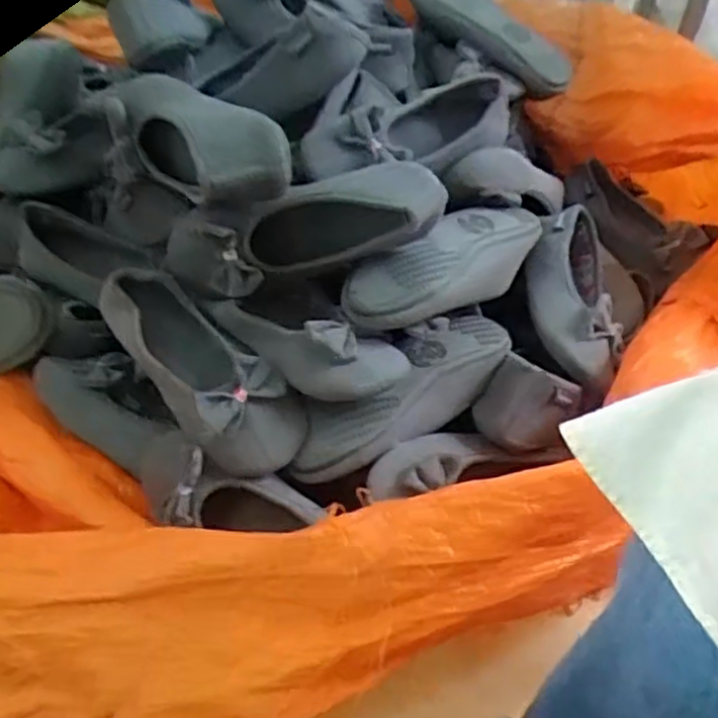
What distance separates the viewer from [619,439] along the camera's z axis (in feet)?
0.943

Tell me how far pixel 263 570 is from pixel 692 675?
0.809 feet

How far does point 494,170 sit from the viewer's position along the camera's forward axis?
72.8cm

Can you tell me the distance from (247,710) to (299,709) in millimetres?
31

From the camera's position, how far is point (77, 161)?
2.849ft

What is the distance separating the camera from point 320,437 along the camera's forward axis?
0.623m

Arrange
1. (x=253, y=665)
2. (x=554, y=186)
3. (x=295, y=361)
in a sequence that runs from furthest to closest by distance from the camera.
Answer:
(x=554, y=186) > (x=295, y=361) > (x=253, y=665)

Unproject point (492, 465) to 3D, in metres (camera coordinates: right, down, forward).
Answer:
(0.121, 0.096, 0.651)

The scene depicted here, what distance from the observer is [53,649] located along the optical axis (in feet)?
1.457

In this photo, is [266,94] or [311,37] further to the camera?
[266,94]

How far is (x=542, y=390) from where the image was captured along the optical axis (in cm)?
64.0

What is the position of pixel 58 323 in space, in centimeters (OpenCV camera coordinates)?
(-30.8, -3.7, 73.9)

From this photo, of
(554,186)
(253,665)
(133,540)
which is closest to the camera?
(253,665)

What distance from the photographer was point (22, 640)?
0.447 metres

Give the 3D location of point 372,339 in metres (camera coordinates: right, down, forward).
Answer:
(0.012, -0.017, 0.634)

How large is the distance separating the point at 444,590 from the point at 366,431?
0.666ft

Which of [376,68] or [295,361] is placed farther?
[376,68]

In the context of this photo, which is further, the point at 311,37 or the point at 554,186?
the point at 554,186

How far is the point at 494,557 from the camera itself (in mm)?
456

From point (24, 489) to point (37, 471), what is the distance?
1.9 centimetres

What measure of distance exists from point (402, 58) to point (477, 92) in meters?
0.135

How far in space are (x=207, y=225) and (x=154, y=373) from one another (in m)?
0.141

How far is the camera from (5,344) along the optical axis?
74.7 cm
